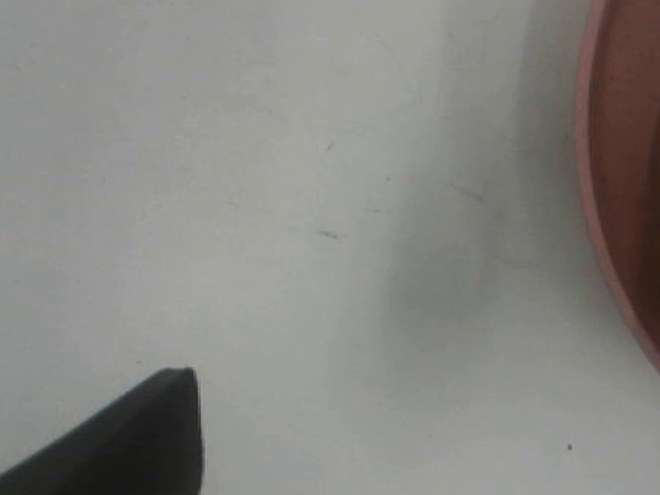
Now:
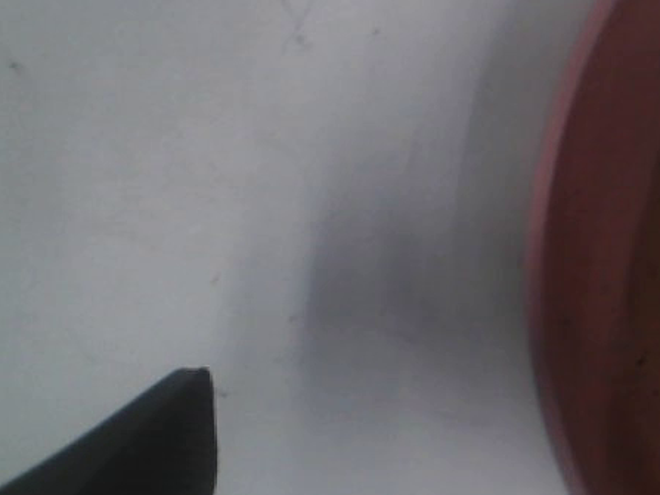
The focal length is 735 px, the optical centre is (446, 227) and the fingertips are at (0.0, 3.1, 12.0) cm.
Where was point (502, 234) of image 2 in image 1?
[554, 115]
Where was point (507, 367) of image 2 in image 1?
[559, 221]
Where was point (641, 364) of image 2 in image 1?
out of view
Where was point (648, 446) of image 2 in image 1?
out of view
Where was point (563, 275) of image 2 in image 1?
[603, 141]
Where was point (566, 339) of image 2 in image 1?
[607, 192]
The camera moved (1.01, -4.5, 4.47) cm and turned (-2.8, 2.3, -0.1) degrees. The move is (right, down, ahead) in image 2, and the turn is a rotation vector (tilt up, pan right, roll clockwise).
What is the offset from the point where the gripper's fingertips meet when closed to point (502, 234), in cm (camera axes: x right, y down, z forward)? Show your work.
In image 1: (554, 115)
Lens distortion: small
With the camera's turn undone = (554, 115) rotated by (2.8, -2.3, 0.1) degrees = (525, 79)
Disparity in y = 79 - 234 = -155 px
Pixels from centre = 79 - 227 = -148 px
Depth = (focal length × move down - pixels from centre × move ahead) / disparity = (735 × (-4.5) - (-148) × 4.47) / (-155) = (-3307.5 - (-661.56)) / (-155) = -2645.94 / (-155) = 17.1 cm
Right of the camera = (x - centre x) × depth / focal length = (502 - 446) × 17.1 / 735 = 1.3 cm
Down from the camera = (y - centre y) × depth / focal length = (234 - 227) × 17.1 / 735 = 0.2 cm
From the fingertips = (right, down, depth) - fingertips = (1.3, 0.2, 17.1) - (0.0, 3.1, 12.0) = (1.3, -2.9, 5.1) cm
If I closed now, would that point be between the fingertips? no
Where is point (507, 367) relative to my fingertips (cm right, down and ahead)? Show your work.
In image 1: (559, 221)
Lens distortion: small
With the camera's turn undone = (559, 221) rotated by (2.8, -2.3, 0.1) degrees = (529, 185)
Disparity in y = 185 - 367 = -182 px
Pixels from centre = 185 - 227 = -42 px
Depth = (focal length × move down - pixels from centre × move ahead) / disparity = (735 × (-4.5) - (-42) × 4.47) / (-182) = (-3307.5 - (-187.74)) / (-182) = -3119.76 / (-182) = 17.1 cm
Right of the camera = (x - centre x) × depth / focal length = (507 - 446) × 17.1 / 735 = 1.4 cm
Down from the camera = (y - centre y) × depth / focal length = (367 - 227) × 17.1 / 735 = 3.3 cm
From the fingertips = (right, down, depth) - fingertips = (1.4, 3.3, 17.1) - (0.0, 3.1, 12.0) = (1.4, 0.2, 5.1) cm
If I closed now, would that point be between the fingertips? no
